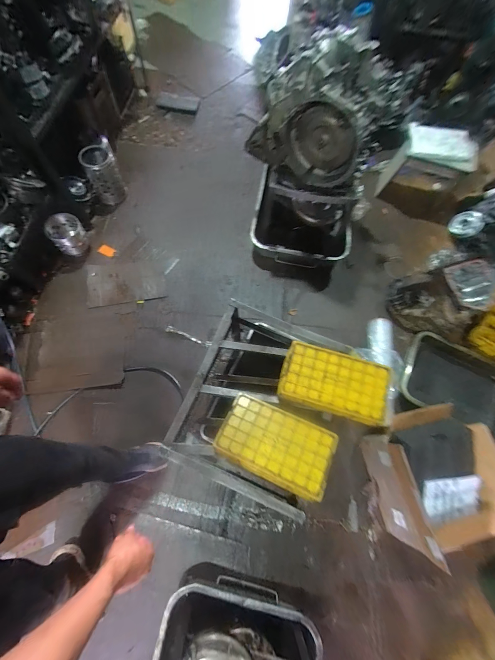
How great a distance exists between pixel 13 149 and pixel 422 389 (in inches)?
88.46

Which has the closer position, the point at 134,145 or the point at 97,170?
the point at 97,170

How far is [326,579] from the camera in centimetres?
103.0

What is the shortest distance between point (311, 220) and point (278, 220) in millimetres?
178

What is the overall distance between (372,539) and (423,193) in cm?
207.2

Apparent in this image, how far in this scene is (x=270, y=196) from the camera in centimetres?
132.6

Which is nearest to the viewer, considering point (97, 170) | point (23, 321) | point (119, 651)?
point (119, 651)

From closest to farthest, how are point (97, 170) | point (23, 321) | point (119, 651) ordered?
1. point (119, 651)
2. point (23, 321)
3. point (97, 170)

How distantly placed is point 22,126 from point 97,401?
1.31m

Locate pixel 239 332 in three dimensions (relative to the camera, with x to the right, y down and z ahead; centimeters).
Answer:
(-3.7, 1.4, 135.4)

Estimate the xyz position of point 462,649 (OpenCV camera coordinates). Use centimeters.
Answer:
(78.2, 116.3, 98.8)

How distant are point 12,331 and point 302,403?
4.675ft

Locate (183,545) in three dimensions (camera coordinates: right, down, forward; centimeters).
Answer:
(-24.4, 82.6, 104.1)

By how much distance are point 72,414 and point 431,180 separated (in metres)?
2.69

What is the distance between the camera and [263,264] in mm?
1537

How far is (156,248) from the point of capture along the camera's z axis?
1576 mm

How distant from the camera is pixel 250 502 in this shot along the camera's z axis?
43.34 inches

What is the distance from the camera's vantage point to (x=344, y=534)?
1096mm

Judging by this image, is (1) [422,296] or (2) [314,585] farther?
(1) [422,296]

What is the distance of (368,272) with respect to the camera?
1.54 m

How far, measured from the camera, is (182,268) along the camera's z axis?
1512mm

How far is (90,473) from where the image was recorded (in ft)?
2.69

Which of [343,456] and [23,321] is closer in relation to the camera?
[343,456]
